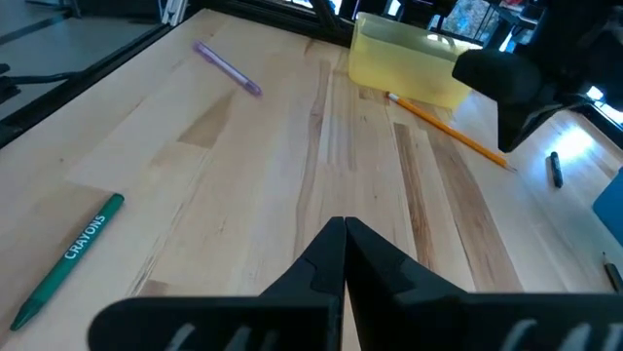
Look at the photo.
- Looking at this photo, is the spot at column 18, row 142 or the spot at column 142, row 66 farther from where the picture was taken?
(A) the spot at column 142, row 66
(B) the spot at column 18, row 142
- (A) the spot at column 142, row 66
- distance camera the green crayon at column 71, row 255
(A) 17.7 cm
(B) 10.3 cm
- (A) 17.7 cm
- depth from camera for the spot at column 137, row 148
(A) 25.5 cm
(B) 14.5 cm
(C) 44.8 cm
(D) 8.3 cm
- (A) 25.5 cm
- Judging by depth only, is the spot at column 352, row 224 nearer to the viewer than the spot at column 504, row 106?
(A) No
(B) Yes
- (B) Yes
- Where along the depth axis is the spot at column 593, row 315, counting from the camera?
(A) 5.9 cm
(B) 3.5 cm
(C) 2.0 cm
- (B) 3.5 cm
- What's the range from the camera to the spot at column 74, row 308?
(A) 16.1 cm
(B) 10.7 cm
- (A) 16.1 cm
